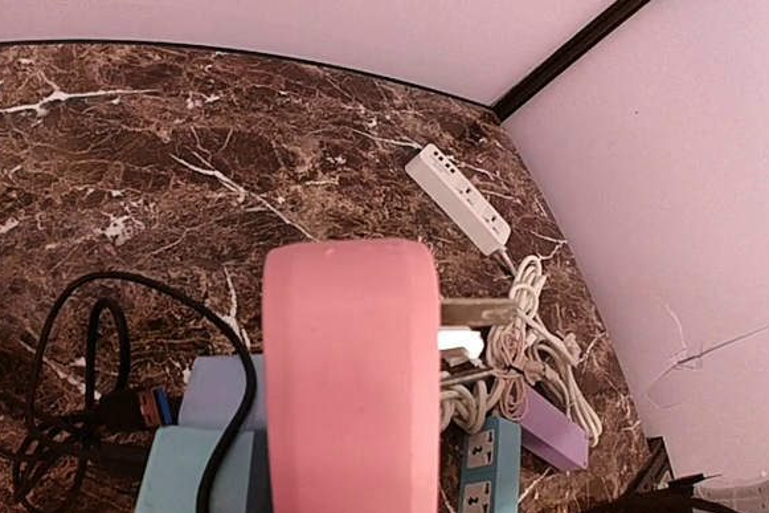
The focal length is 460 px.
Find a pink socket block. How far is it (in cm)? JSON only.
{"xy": [351, 305], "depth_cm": 7.5}
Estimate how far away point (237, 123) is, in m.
0.430
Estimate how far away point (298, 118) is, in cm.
48.1
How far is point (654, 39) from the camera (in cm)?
57.5
